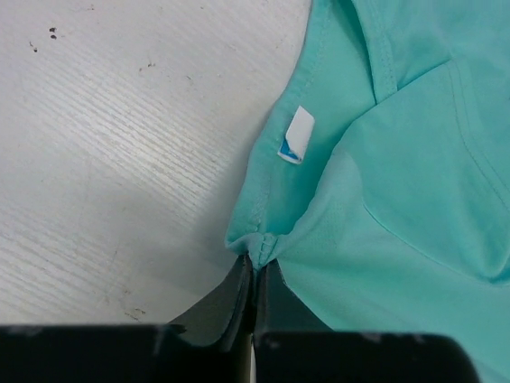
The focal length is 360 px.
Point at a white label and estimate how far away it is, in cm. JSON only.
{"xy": [294, 146], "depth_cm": 19.8}
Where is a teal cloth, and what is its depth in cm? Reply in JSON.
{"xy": [396, 230], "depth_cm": 22.0}
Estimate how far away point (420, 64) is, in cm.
22.2
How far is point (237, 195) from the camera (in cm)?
19.3
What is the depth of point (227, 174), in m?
0.19
